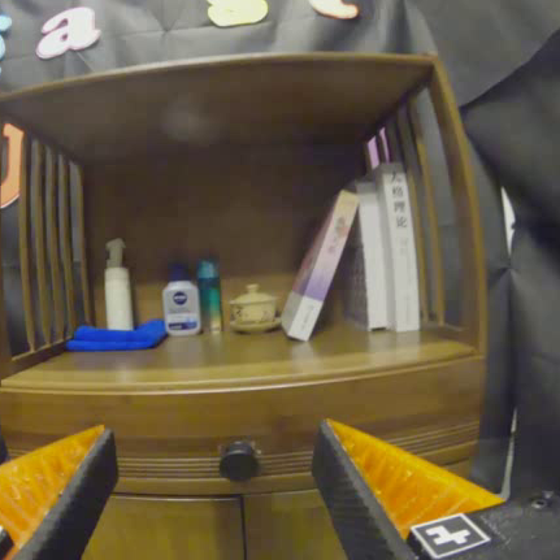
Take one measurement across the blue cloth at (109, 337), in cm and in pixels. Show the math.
Real size ≈ 15.1 cm
Endpoints: (68, 342), (165, 332)
Apparent size = sqrt((165 - 68)^2 + (342 - 332)^2) = 98 px
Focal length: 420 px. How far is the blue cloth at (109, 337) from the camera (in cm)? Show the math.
Distance from the camera = focal length * real size / apparent size = 420 * 15.1 / 98 = 64.7 cm
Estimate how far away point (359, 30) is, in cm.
122.4
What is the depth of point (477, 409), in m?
0.37
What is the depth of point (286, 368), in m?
0.43
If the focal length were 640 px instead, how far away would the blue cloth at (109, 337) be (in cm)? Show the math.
Distance from the camera = focal length * real size / apparent size = 640 * 15.1 / 98 = 98.6 cm
